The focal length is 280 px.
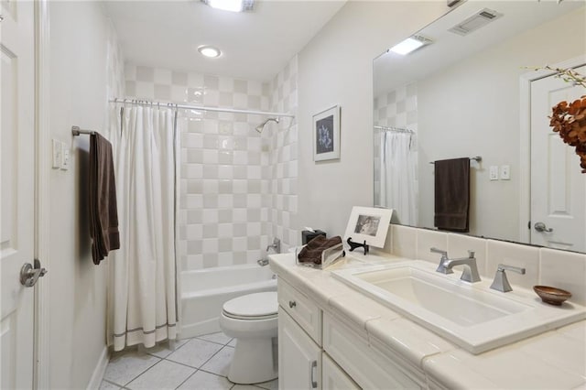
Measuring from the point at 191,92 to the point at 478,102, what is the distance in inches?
102

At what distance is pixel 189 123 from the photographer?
2865 millimetres

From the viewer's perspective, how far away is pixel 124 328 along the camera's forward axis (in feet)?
6.61

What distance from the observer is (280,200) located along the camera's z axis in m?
2.84

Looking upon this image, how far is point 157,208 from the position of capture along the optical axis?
7.02 feet

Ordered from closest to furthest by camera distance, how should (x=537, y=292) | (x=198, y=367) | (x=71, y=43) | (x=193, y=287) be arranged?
(x=537, y=292) → (x=71, y=43) → (x=198, y=367) → (x=193, y=287)

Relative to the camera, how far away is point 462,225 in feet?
3.69

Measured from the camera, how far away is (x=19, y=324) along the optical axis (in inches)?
34.0

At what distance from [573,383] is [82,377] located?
1.93m

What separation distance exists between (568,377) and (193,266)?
282 centimetres

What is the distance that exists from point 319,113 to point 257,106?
1267mm

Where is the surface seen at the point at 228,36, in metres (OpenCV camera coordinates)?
(-0.50, -1.22, 2.17)

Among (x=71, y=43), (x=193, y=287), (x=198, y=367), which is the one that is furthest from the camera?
(x=193, y=287)

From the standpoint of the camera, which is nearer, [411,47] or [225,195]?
[411,47]

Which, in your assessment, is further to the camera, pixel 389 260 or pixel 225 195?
pixel 225 195

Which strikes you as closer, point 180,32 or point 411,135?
point 411,135

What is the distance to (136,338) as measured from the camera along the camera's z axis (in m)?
2.06

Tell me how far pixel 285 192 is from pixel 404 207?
57.7 inches

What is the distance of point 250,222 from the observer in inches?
122

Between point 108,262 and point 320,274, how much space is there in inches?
64.5

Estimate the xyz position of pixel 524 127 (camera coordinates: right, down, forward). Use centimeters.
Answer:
(76, -22, 93)

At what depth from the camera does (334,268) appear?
47.6 inches

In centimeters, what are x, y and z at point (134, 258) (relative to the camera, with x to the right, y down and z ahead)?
(-116, 46, 207)
